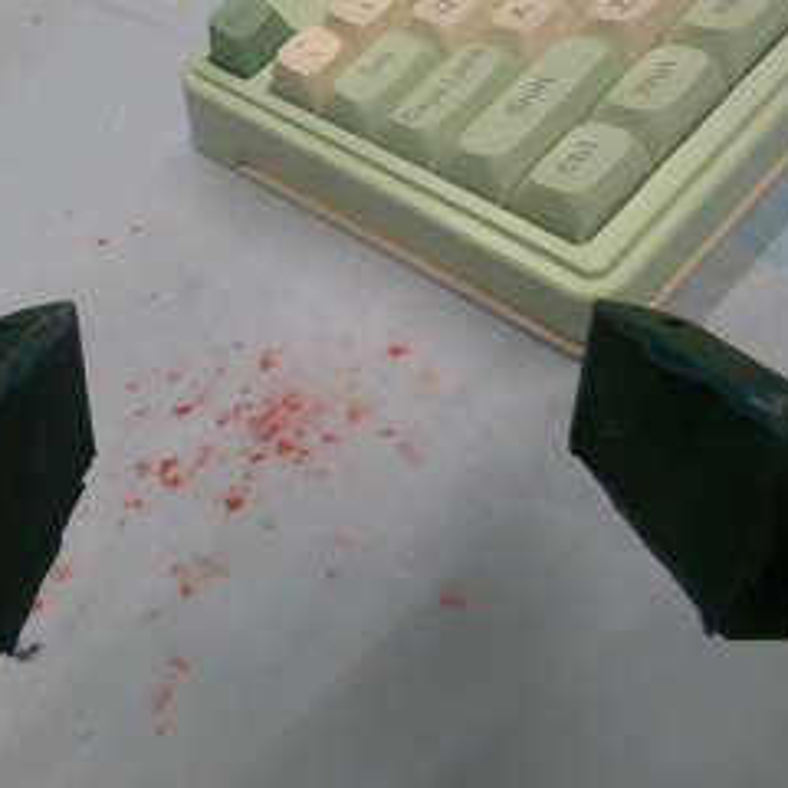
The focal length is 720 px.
Input: Compared with 4.1 cm, is the key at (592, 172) narrower?
(A) No (B) Yes
Output: B
Input: Holding the camera still, in which sideways direction must the key be moved to be centred in the image?
(A) left (B) right
Output: A
